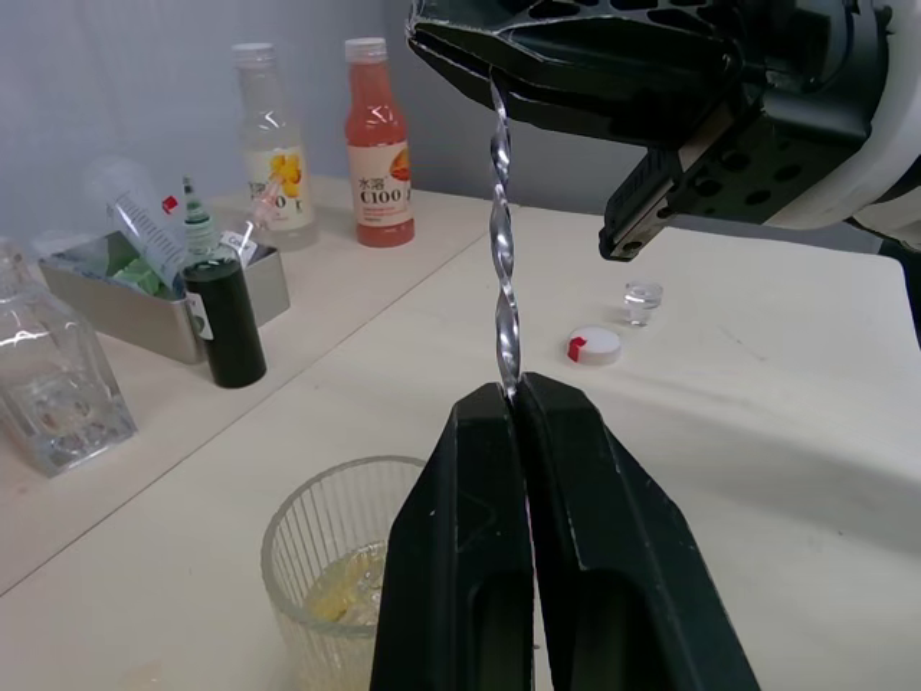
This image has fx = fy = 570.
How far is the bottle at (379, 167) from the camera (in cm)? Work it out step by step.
Actual span ≈ 19.8 cm
Edges: (367, 39), (387, 247)
Span in pixels = √((387 - 367)² + (247 - 39)²) = 209 px
Depth = focal length · actual span / span in pixels = 570 · 19.8 / 209 = 54.0 cm
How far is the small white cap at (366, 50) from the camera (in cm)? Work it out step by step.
Actual span ≈ 3.8 cm
Edges: (346, 50), (386, 50)
Span in pixels = 386 - 346 = 40 px
Depth = focal length · actual span / span in pixels = 570 · 3.8 / 40 = 54.1 cm
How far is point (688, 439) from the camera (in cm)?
33.8
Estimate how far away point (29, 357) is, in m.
0.304
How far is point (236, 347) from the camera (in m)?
0.384
